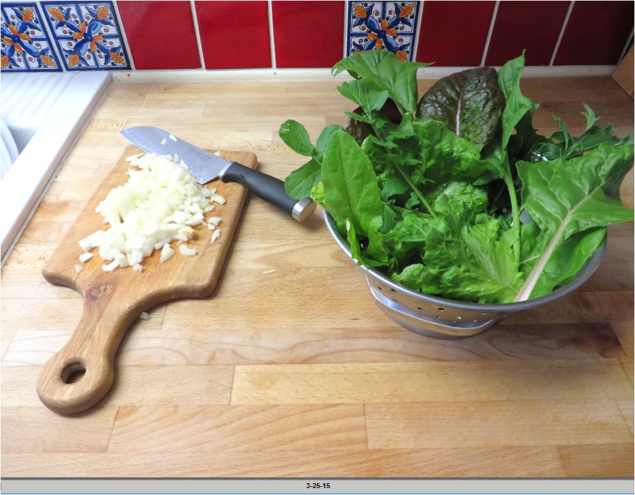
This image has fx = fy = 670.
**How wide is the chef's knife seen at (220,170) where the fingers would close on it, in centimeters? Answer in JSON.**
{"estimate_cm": 3.7}

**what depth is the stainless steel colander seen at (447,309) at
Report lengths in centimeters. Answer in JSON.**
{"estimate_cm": 59.3}

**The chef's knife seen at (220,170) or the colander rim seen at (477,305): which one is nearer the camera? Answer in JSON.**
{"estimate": "colander rim"}

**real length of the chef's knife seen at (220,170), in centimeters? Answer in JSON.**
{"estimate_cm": 25.2}

